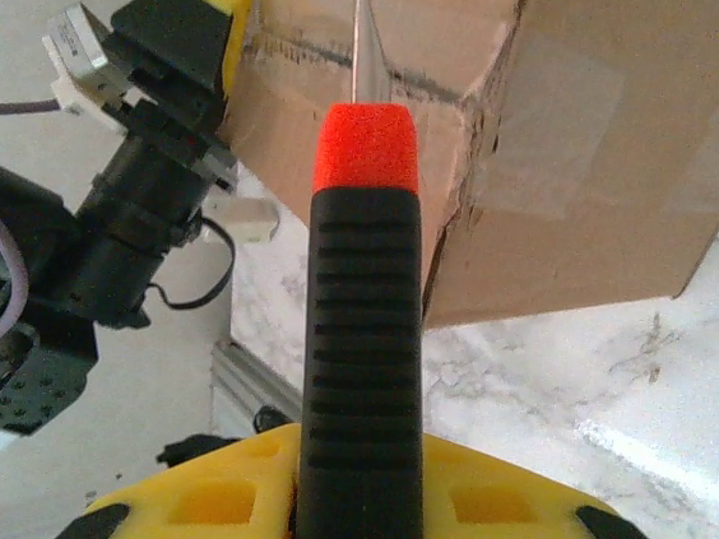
* **camera proximity the box at (x=608, y=116) vs the spot at pixel (x=219, y=386):** the box at (x=608, y=116)
* **the spot at pixel (x=89, y=60) depth from viewpoint:** 277 millimetres
* **depth separation the spot at pixel (x=444, y=43) to the spot at pixel (x=198, y=450):** 364 millimetres
* **the spot at pixel (x=157, y=445) depth:** 785 millimetres
* **the spot at pixel (x=319, y=69) camera distance:** 198 millimetres
* **the spot at pixel (x=513, y=175) depth:** 140 millimetres
